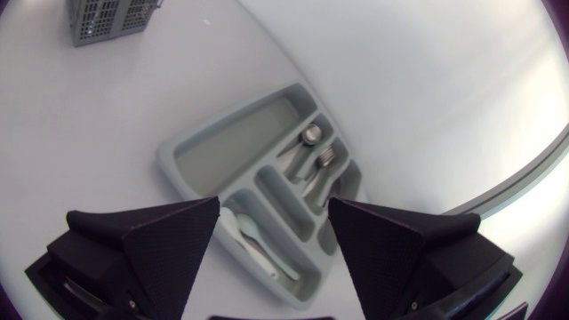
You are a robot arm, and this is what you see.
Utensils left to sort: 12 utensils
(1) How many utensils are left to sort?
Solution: There are 12 utensils left to sort.
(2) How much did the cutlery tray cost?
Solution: Cannot be determined from the photo.
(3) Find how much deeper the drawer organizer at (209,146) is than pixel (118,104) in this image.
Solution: Approximately 3.0 inches
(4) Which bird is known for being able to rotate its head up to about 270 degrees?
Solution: The owl is known for being able to rotate its head that far.
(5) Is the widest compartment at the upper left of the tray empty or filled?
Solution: Empty.
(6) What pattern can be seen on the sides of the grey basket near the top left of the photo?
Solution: The sides of the basket have a grid-like pattern of small openings.
